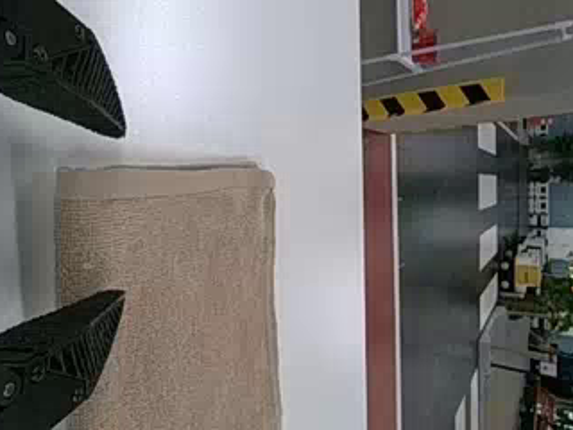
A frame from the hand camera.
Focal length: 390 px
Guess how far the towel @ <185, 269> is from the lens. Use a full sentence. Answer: Relative to the camera, the towel @ <185, 269> sits at a depth of 24.9 cm.
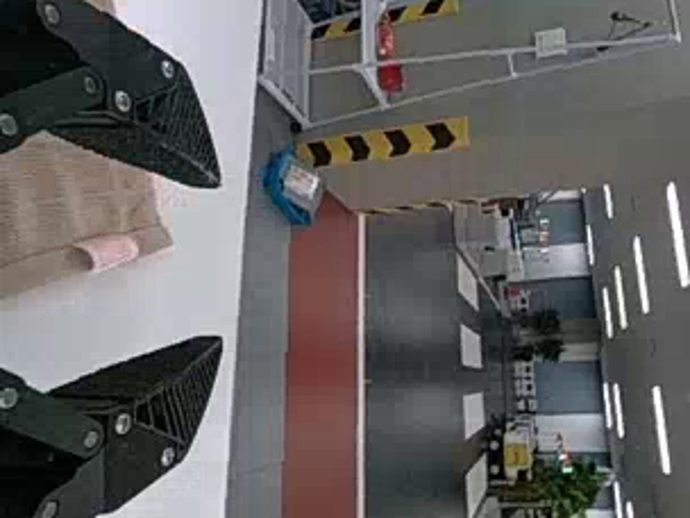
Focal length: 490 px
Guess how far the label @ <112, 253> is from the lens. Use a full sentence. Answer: Relative to the camera, the label @ <112, 253> sits at a depth of 28.6 cm.
